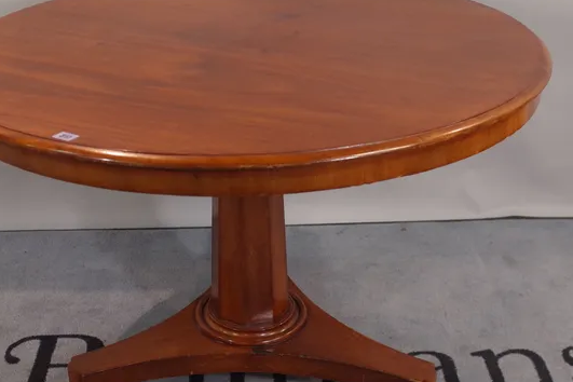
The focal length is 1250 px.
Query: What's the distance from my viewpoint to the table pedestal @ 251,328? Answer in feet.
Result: about 8 ft
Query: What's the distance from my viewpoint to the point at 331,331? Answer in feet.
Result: about 8 ft
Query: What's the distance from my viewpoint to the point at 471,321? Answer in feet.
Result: about 9 ft
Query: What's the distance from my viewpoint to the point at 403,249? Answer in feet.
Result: about 10 ft
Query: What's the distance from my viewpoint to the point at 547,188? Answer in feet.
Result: about 10 ft
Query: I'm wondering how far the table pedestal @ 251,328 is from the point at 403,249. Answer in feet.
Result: about 2 ft
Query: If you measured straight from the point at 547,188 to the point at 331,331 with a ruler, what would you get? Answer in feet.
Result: about 3 ft
